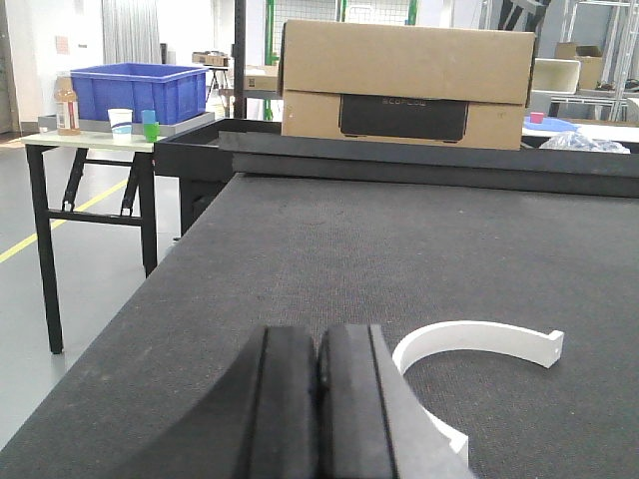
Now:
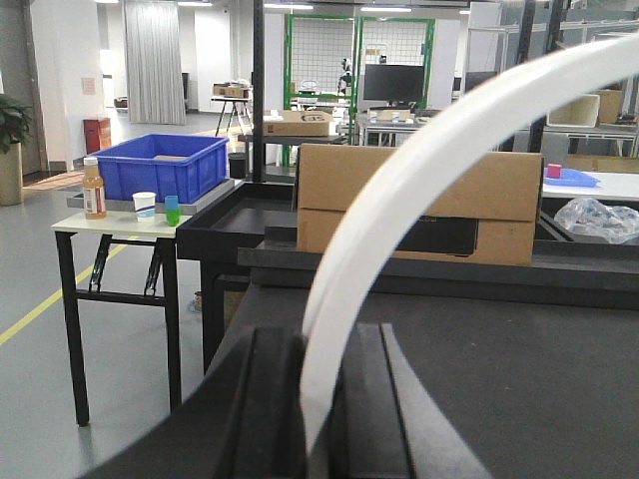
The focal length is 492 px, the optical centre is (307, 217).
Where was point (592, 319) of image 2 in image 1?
[579, 200]
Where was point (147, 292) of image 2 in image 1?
[123, 213]
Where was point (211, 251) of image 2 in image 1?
[189, 169]
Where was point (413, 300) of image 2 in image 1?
[400, 186]
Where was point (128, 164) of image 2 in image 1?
[103, 80]
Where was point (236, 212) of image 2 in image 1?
[216, 141]
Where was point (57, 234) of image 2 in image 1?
[28, 148]
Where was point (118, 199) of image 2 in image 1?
[92, 119]
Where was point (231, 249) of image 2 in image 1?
[211, 165]
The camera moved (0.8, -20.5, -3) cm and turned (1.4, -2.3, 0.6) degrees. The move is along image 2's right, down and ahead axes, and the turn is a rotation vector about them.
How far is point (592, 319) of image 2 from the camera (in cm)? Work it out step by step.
Same point in image 1: (579, 200)
Lens distortion: small
With the camera's turn undone = (579, 200) rotated by (-1.4, 2.3, -0.6) degrees = (605, 209)
Parallax in y = 209 − 319 = -110 px
Pixels from centre = 209 − 217 = -8 px
Depth = (focal length × move down − pixels from centre × move ahead) ÷ parallax = (492 × (-20.5) − (-8) × (-3)) ÷ (-110) = (-10086 − 24) ÷ (-110) = -10110 ÷ (-110) = 91.9 cm
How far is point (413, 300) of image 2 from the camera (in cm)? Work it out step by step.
Same point in image 1: (400, 186)
Lens distortion: small
With the camera's turn undone = (400, 186) rotated by (-1.4, 2.3, -0.6) degrees = (420, 197)
Parallax in y = 197 − 300 = -103 px
Pixels from centre = 197 − 217 = -20 px
Depth = (focal length × move down − pixels from centre × move ahead) ÷ parallax = (492 × (-20.5) − (-20) × (-3)) ÷ (-103) = (-10086 − 60) ÷ (-103) = -10146 ÷ (-103) = 98.5 cm
